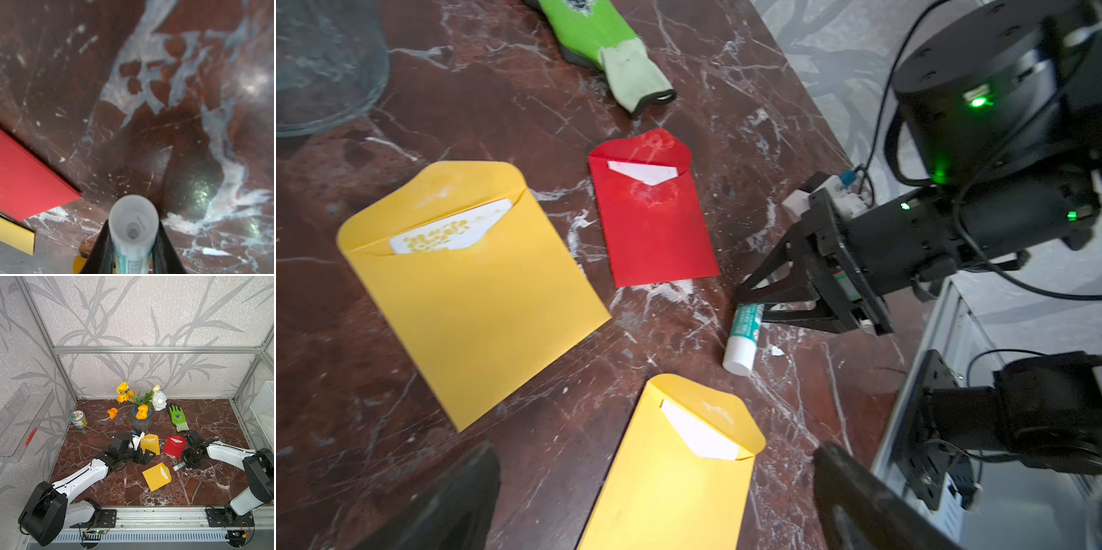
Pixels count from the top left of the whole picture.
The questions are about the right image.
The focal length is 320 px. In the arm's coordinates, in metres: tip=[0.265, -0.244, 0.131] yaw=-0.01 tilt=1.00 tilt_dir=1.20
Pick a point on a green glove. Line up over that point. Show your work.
Green glove: pixel (610, 43)
Going straight down, the gripper lands at: (559, 448)
Gap right in the picture ≈ 0.003 m
Gap up in the picture ≈ 0.347 m
Picture right, in the arm's axes = (cos(yaw), sin(yaw)) = (cos(-0.01), sin(-0.01)) = (1.000, -0.010)
Picture up, in the arm's axes = (-sin(yaw), cos(yaw)) = (0.010, 1.000)
Move = gap right × picture right + gap up × picture up = 0.003 × (1.000, -0.010) + 0.347 × (0.010, 1.000) = (0.006, 0.347) m
Target = tip + move = (0.265, -0.244) + (0.006, 0.347) = (0.271, 0.103) m
Length of the move = √(0.006² + 0.347²) = 0.347 m
Lined up already (within 0.02 m)? 0.347 ≥ 0.02, so no
